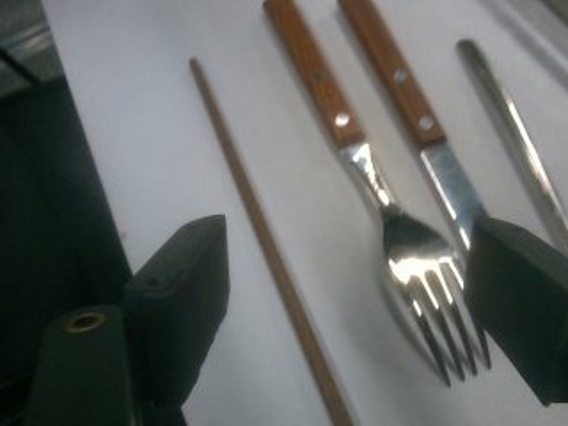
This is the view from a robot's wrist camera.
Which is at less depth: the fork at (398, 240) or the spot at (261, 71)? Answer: fork at (398, 240)
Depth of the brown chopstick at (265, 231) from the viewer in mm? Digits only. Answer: 168
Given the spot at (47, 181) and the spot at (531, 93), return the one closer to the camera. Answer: spot at (531, 93)
